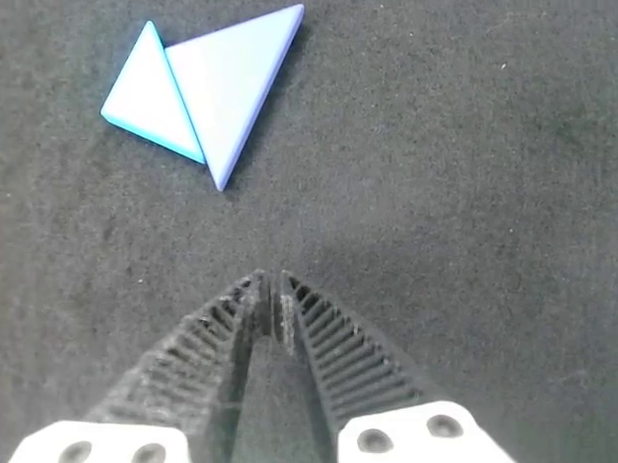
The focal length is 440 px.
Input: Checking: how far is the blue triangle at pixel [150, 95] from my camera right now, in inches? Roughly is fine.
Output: Its depth is about 6 in.
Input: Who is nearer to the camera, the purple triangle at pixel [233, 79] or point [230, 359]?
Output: Point [230, 359], I think.
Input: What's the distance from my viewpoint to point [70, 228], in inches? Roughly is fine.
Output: It's 6 in away.
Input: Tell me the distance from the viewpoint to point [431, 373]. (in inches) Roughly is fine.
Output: Looks like 6 in.
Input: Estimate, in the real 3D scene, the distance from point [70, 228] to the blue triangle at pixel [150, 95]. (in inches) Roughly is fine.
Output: Roughly 2 in in a straight line.
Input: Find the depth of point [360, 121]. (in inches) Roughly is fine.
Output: The depth is 6 in.
